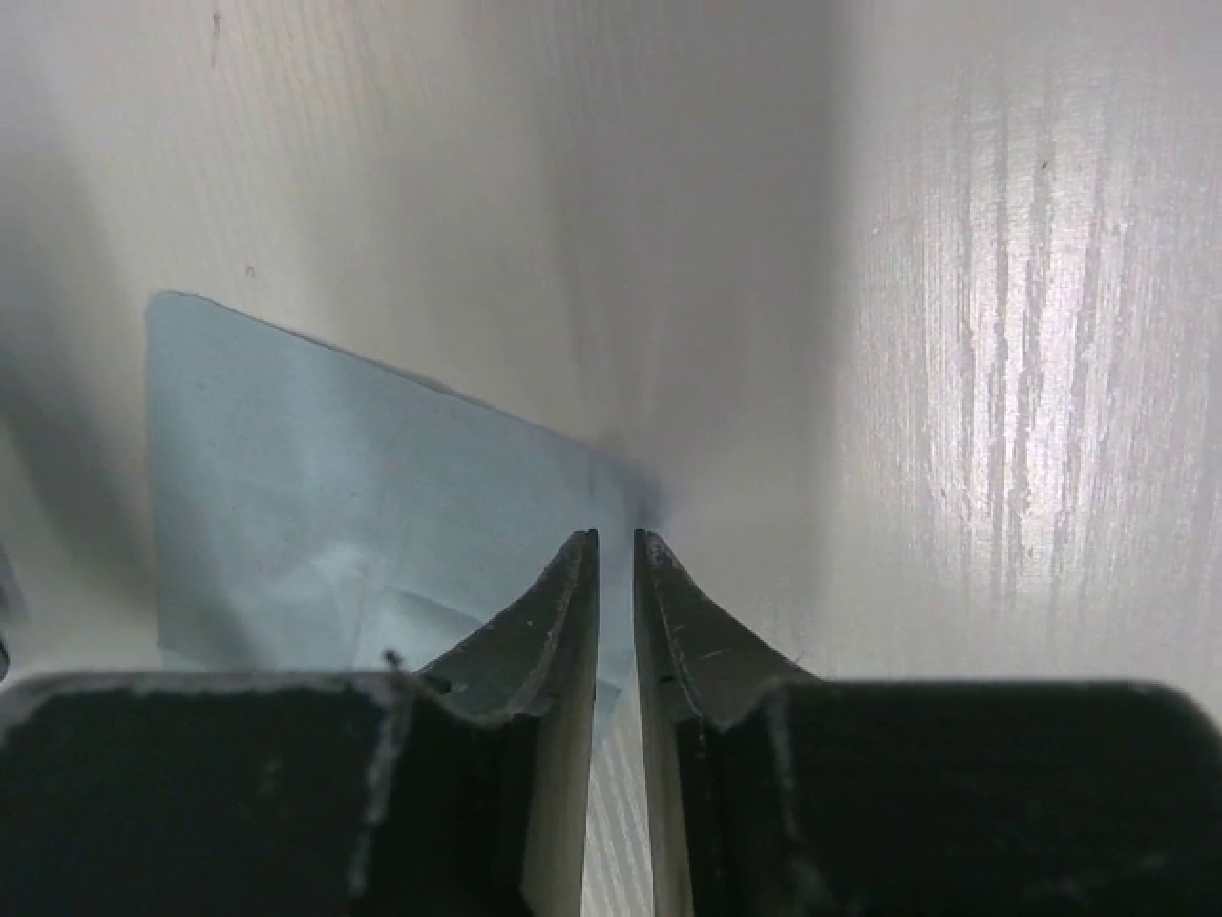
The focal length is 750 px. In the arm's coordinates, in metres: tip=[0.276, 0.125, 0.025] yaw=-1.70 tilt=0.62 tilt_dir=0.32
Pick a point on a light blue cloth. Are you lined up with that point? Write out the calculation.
Light blue cloth: pixel (350, 514)
Where the gripper would land if lowered vertically: (623, 509)
Offset right in the picture ≈ -0.068 m
Offset up in the picture ≈ -0.010 m
Picture right, in the arm's axes = (cos(yaw), sin(yaw)) = (cos(-1.70), sin(-1.70)) = (-0.129, -0.992)
Picture up, in the arm's axes = (-sin(yaw), cos(yaw)) = (0.992, -0.129)
Move = offset right × picture right + offset up × picture up = -0.068 × (-0.129, -0.992) + (-0.010) × (0.992, -0.129) = (-0.001, 0.069) m
Target = tip + move = (0.276, 0.125) + (-0.001, 0.069) = (0.275, 0.194) m
Distance to move = √((-0.001)² + 0.069²) = 0.069 m
Lined up (within 0.02 m)? 0.069 ≥ 0.02, so no
